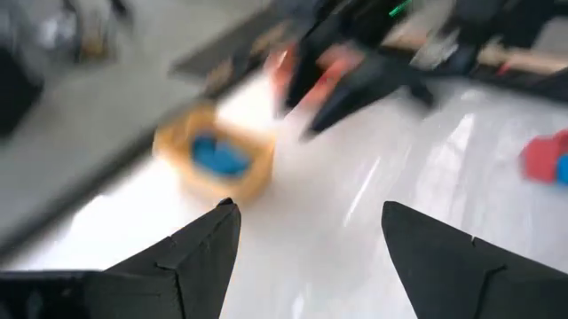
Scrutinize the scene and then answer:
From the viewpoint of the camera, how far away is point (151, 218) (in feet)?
1.235

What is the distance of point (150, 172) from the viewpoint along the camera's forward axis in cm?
43.5

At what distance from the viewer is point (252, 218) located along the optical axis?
368mm

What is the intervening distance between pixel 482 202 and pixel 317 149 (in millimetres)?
231

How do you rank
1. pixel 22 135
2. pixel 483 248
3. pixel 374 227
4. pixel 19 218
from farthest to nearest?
pixel 22 135 → pixel 19 218 → pixel 374 227 → pixel 483 248

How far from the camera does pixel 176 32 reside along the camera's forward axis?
2783 millimetres

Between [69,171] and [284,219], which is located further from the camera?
[69,171]

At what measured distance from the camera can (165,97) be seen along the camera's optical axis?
2.052 meters

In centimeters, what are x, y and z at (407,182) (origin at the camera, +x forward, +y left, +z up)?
(39.3, -16.6, -2.9)

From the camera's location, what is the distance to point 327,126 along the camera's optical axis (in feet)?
0.883

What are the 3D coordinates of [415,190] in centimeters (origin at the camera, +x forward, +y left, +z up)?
(38.4, -17.3, -3.8)

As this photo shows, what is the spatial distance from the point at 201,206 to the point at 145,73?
2.324 m

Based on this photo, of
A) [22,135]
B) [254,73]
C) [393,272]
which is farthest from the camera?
[22,135]

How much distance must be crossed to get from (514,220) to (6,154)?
245.2 cm

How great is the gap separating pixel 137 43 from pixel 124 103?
97.5 cm

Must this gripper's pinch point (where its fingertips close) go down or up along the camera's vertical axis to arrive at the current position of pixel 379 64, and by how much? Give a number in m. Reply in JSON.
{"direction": "up", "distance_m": 0.093}

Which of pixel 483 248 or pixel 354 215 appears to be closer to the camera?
pixel 483 248

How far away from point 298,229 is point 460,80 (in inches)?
17.50

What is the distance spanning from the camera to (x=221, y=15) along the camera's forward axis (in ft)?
9.820

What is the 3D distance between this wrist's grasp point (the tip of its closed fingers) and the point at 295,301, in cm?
22.4

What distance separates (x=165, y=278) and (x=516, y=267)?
0.071 m

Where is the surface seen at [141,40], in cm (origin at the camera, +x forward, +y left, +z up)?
(273.1, 138.9, 116.9)

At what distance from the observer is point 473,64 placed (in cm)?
53.1

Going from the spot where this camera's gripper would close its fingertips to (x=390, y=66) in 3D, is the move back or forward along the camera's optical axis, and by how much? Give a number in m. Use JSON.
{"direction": "forward", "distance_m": 0.098}

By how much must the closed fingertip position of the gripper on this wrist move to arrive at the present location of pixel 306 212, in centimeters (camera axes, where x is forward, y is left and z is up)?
(26.1, -1.6, -4.5)

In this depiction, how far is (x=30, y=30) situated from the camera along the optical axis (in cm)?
254.6

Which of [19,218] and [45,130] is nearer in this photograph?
[19,218]
